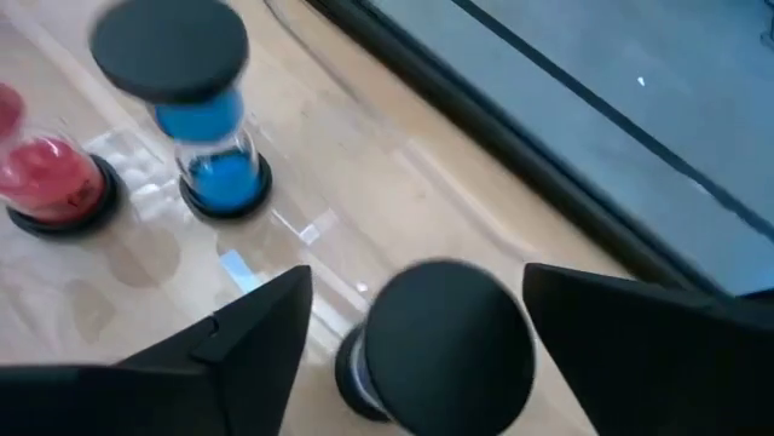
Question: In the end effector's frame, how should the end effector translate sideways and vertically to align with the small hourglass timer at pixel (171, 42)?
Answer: 79 millimeters to the left, then 64 millimeters up.

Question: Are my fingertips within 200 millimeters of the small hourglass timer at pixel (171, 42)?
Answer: Yes.

